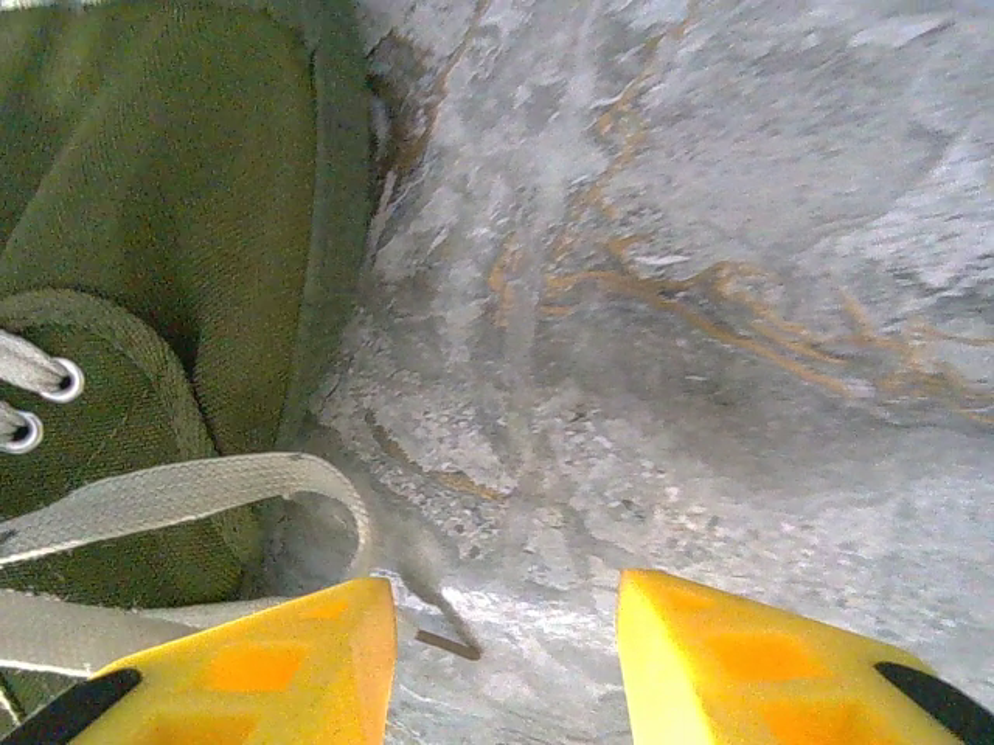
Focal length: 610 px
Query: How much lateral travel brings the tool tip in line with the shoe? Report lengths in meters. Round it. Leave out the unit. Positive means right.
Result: -0.06
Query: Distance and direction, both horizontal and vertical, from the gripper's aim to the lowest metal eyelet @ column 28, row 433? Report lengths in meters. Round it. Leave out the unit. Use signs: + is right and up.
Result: -0.09, 0.02
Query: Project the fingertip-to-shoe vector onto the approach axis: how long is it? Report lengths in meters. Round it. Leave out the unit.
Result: 0.05
